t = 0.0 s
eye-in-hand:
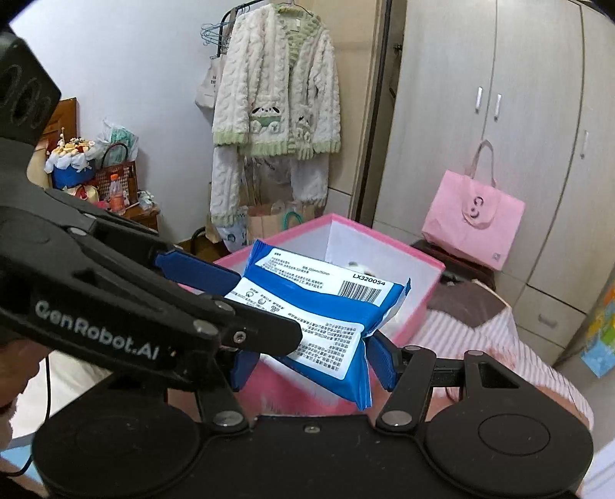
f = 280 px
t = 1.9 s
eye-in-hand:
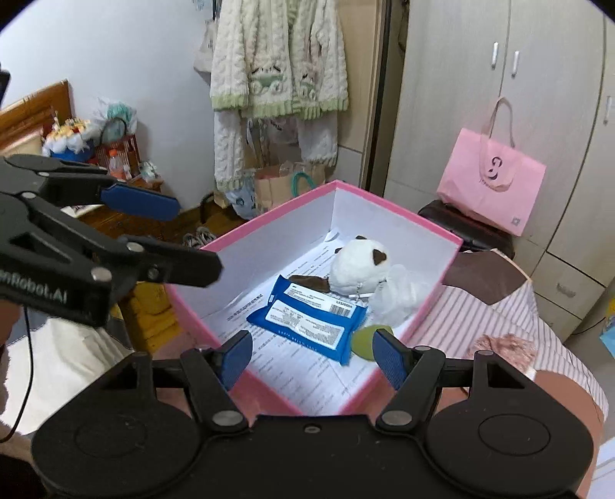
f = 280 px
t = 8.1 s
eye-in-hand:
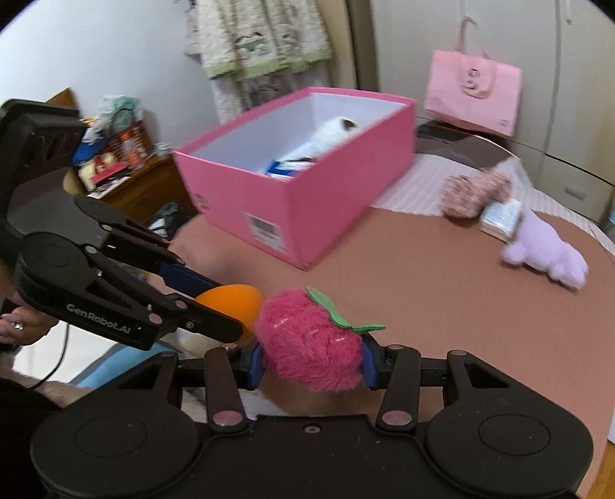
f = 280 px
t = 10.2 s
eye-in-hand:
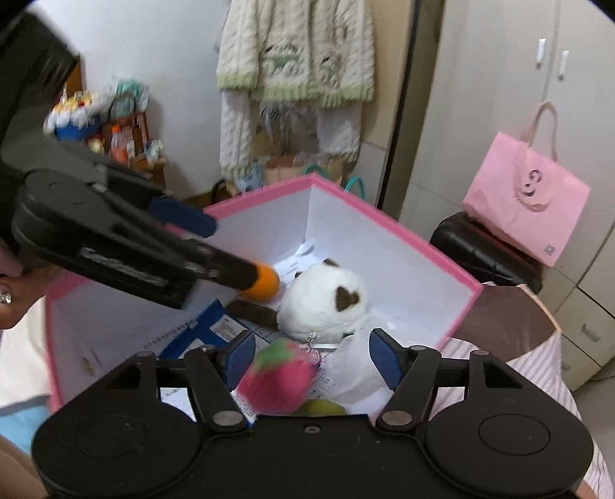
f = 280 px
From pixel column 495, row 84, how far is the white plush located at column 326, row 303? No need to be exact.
82 centimeters
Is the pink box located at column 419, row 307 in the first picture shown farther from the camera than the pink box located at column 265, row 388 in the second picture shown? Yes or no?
yes
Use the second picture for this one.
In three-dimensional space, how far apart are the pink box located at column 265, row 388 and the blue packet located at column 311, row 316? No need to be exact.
16 centimeters
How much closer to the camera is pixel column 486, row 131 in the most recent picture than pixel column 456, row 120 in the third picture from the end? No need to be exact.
13 centimeters
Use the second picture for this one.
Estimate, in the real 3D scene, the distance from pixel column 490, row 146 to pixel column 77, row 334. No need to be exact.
131 centimeters
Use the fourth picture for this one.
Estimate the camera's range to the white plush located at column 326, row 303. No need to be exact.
23 centimeters
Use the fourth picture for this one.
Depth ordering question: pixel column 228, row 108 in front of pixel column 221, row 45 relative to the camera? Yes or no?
no
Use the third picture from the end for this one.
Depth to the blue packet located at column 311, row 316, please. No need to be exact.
33 centimeters
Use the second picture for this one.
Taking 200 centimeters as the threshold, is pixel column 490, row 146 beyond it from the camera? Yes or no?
no
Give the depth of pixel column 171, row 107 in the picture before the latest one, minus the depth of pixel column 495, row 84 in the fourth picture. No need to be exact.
71 centimeters
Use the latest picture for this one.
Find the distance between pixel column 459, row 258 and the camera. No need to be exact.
71 centimeters
